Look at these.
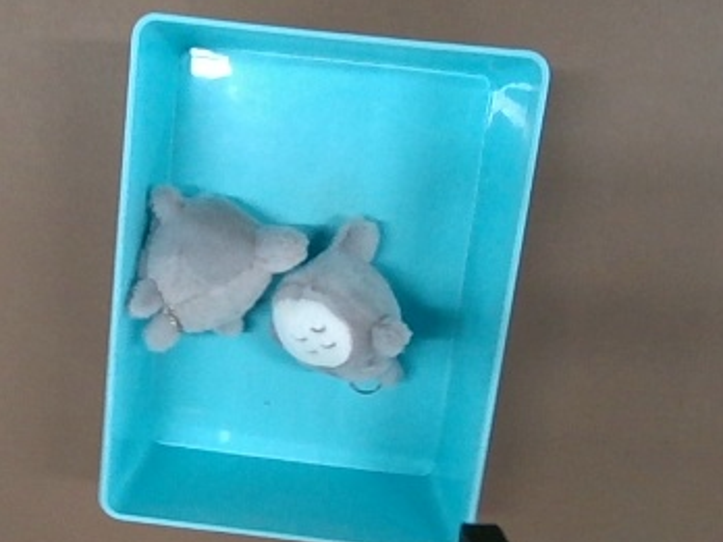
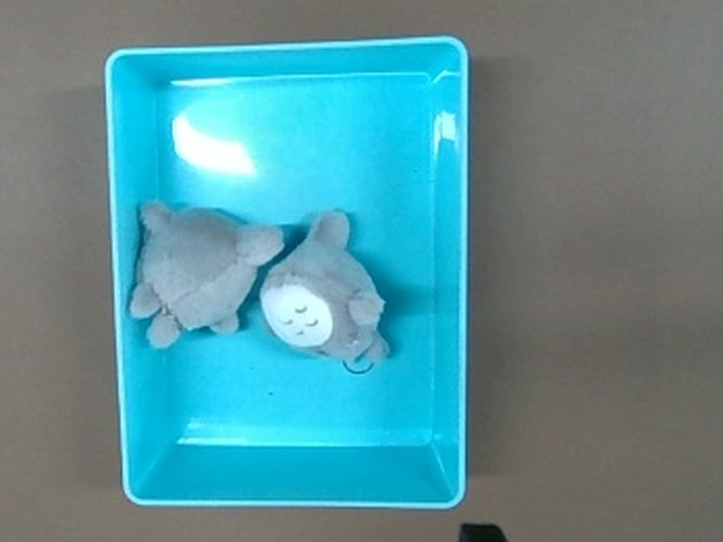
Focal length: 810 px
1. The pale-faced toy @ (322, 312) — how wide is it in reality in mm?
83 mm
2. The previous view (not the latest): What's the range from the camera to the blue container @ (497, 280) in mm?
505 mm
